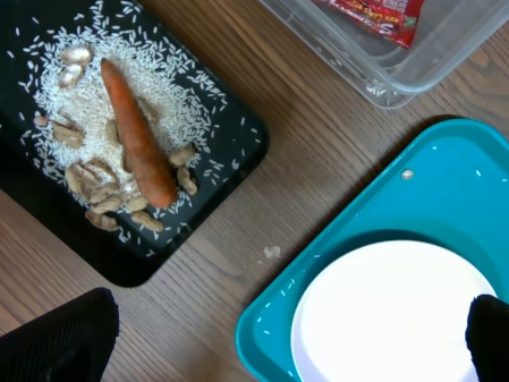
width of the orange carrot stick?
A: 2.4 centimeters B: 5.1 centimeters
A
